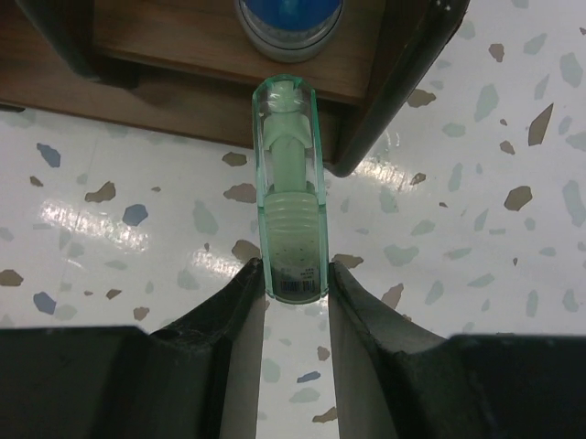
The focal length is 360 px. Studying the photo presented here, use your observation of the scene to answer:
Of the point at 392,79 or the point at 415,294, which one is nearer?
the point at 392,79

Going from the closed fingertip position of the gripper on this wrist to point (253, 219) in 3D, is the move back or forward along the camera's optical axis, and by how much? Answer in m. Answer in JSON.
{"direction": "forward", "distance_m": 0.069}

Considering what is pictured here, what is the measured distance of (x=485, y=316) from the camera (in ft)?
0.796

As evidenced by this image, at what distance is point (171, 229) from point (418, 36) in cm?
17.6

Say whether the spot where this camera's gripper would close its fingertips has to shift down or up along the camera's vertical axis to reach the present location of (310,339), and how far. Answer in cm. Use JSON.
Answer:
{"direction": "down", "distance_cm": 5.8}

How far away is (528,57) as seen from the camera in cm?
20.9

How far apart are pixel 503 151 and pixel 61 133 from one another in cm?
26.1

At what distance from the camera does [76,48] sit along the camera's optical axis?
110mm

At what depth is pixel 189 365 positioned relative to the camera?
45mm

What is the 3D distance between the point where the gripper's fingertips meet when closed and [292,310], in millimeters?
91

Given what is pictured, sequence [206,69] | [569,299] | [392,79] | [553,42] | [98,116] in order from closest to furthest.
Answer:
[392,79]
[206,69]
[98,116]
[553,42]
[569,299]

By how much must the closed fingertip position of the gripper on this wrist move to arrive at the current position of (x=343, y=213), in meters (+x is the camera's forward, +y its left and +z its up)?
(0.072, -0.028, 0.025)

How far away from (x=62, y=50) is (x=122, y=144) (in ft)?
0.326

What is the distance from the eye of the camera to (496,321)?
0.244m

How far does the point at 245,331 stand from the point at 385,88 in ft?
0.248

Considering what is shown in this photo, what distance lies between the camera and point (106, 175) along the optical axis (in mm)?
208

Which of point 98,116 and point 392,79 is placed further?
point 98,116

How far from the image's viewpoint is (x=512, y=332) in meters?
0.247

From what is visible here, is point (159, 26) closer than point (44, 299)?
Yes

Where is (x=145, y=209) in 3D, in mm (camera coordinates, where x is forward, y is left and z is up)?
(213, 92, 9)

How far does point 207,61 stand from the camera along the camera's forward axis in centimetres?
11.8

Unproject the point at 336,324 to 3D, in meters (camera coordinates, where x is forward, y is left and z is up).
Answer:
(0.102, -0.010, -0.028)

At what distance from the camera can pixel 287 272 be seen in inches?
5.16

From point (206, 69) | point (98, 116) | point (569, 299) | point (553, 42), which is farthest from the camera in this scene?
point (569, 299)

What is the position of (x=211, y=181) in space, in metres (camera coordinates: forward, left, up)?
(0.212, 0.052, 0.026)

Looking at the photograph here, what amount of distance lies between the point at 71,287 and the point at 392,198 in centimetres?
20.5
